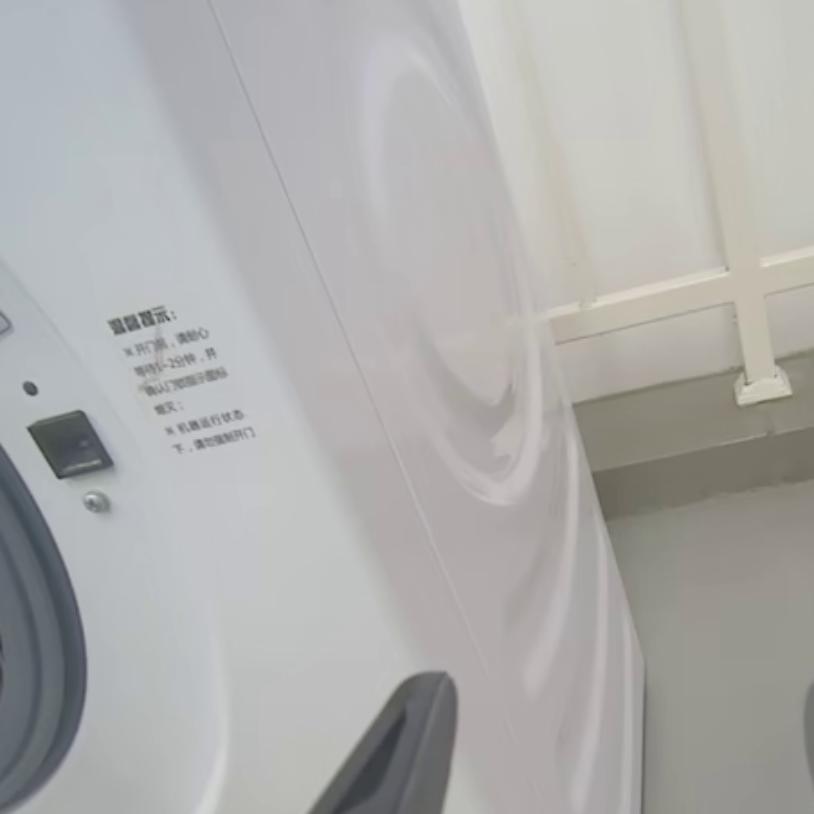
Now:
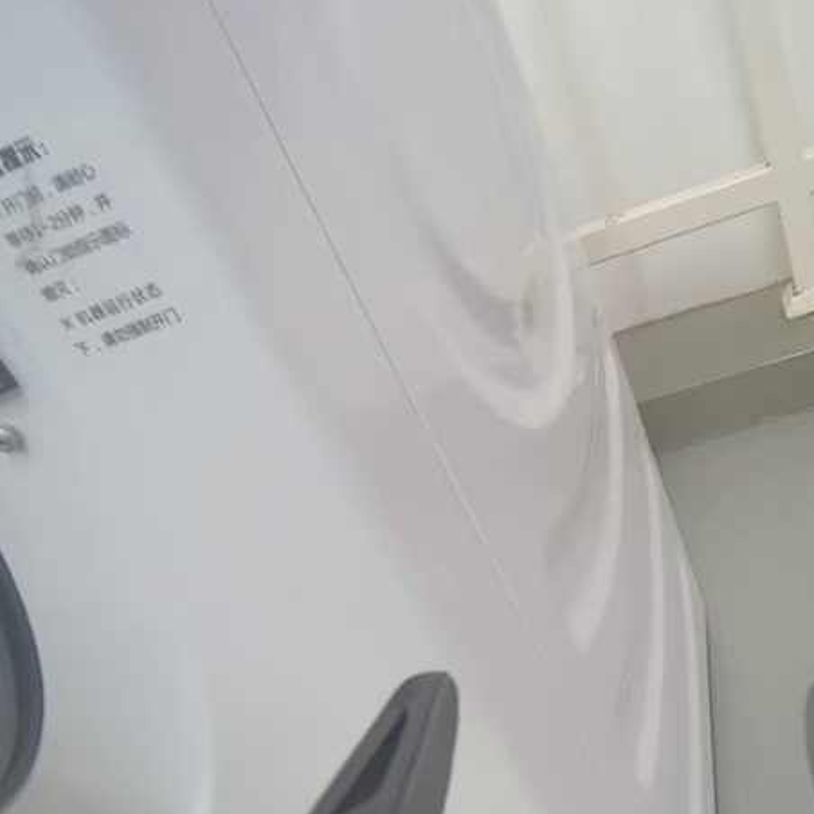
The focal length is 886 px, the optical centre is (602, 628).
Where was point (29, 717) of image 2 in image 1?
[68, 721]
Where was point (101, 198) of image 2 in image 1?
[210, 351]
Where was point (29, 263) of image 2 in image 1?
[148, 388]
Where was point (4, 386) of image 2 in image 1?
[102, 463]
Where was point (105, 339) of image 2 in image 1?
[196, 444]
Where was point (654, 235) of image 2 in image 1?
[624, 320]
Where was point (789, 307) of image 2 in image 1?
[740, 394]
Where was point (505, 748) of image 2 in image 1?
[464, 768]
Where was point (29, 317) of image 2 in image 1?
[137, 420]
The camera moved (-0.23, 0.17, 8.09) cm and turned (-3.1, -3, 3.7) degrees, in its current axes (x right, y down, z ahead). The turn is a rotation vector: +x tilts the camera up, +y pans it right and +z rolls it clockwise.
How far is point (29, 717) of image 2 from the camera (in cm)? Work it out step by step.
In image 1: (68, 721)
Lens distortion: small
Without the rotation = (68, 721) rotated by (3.1, 3, -3.7) degrees = (137, 702)
Disparity in x = 137 - 29 = 108 px
Pixels from centre = 137 - 602 = -465 px
Depth = (focal length * move right - pixels from centre * move ahead) / disparity = (886 * (-0.23) - (-465) * 8.09) / 108 = (-203.78 - (-3761.85)) / 108 = 3558.07 / 108 = 32.9 cm
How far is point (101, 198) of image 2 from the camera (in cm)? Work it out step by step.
In image 1: (210, 351)
Lens distortion: small
Without the rotation = (210, 351) rotated by (3.1, 3, -3.7) degrees = (240, 329)
Disparity in x = 240 - 101 = 139 px
Pixels from centre = 240 - 602 = -362 px
Depth = (focal length * move right - pixels from centre * move ahead) / disparity = (886 * (-0.23) - (-362) * 8.09) / 139 = (-203.78 - (-2928.58)) / 139 = 2724.8 / 139 = 19.6 cm
